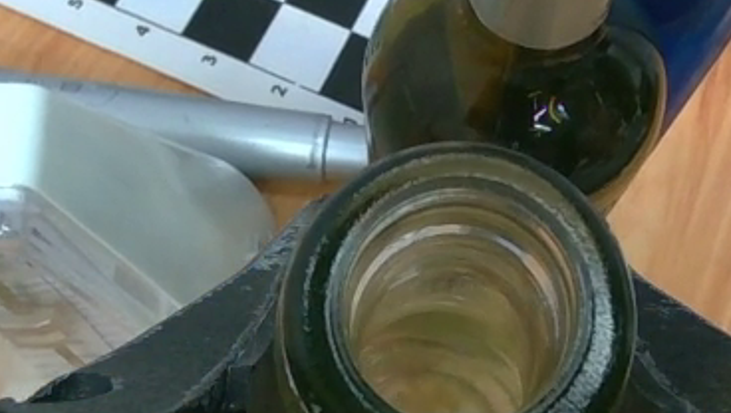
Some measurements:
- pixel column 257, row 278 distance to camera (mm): 110
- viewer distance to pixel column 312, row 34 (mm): 414
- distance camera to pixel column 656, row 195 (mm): 383
